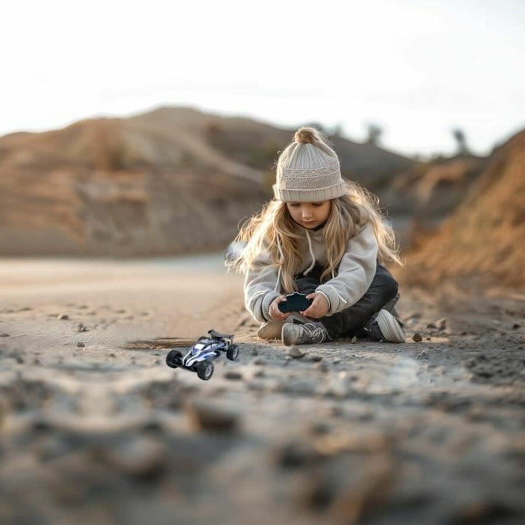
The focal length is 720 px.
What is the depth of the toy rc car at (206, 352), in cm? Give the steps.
Opposite edges: (170, 367), (233, 335)
Real size ≈ 28.7 cm
Size in pixels = √((233 − 170)² + (367 − 335)²) = 71 px
Depth = focal length × real size ÷ size in pixels = 720 × 28.7 ÷ 71 = 291.0 cm
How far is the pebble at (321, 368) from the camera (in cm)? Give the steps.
Opposite edges: (315, 368), (328, 368)
Real size ≈ 5.1 cm
Size in pixels = 328 − 315 = 13 px
Depth = focal length × real size ÷ size in pixels = 720 × 5.1 ÷ 13 = 282.5 cm
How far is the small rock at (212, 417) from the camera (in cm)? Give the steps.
Opposite edges: (186, 412), (239, 424)
Real size ≈ 13.7 cm
Size in pixels = √((239 − 186)² + (424 − 412)²) = 54 px
Depth = focal length × real size ÷ size in pixels = 720 × 13.7 ÷ 54 = 182.7 cm
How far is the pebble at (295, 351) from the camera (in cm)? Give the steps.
Opposite edges: (287, 353), (304, 353)
Real size ≈ 7.3 cm
Size in pixels = 304 − 287 = 17 px
Depth = focal length × real size ÷ size in pixels = 720 × 7.3 ÷ 17 = 309.2 cm
